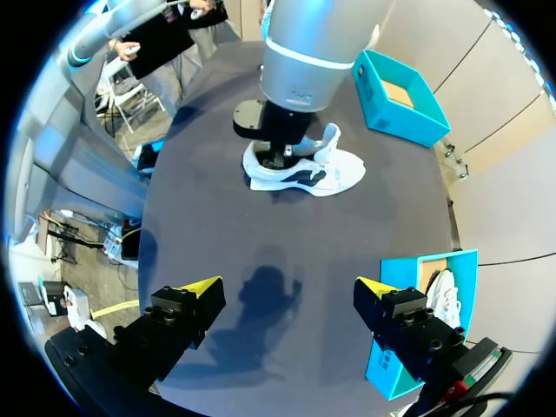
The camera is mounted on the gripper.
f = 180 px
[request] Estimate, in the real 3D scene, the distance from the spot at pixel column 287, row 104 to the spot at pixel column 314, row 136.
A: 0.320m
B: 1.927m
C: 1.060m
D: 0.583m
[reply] A
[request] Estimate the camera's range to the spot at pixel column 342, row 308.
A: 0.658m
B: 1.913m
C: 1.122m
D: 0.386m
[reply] D
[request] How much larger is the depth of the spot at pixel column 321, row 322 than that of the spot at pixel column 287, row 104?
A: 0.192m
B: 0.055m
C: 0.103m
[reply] A
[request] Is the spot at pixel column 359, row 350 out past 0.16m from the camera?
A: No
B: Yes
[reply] B
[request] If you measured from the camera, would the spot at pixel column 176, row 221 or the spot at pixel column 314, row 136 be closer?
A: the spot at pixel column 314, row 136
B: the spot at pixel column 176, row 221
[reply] B
